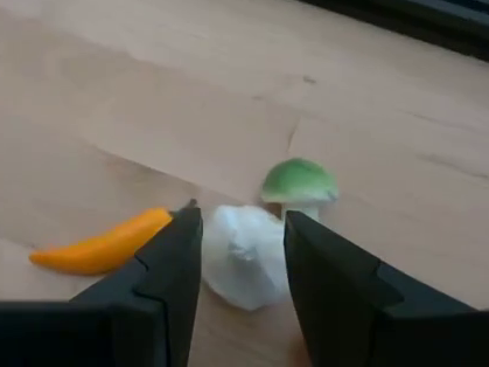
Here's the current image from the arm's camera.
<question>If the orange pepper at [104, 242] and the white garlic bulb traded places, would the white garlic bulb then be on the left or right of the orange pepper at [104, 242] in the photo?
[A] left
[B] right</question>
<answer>A</answer>
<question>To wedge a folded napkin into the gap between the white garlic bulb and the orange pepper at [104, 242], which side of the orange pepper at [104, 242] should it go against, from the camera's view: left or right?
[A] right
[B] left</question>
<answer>A</answer>
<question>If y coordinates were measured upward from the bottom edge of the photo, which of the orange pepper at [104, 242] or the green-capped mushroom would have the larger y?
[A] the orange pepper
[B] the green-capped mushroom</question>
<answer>B</answer>
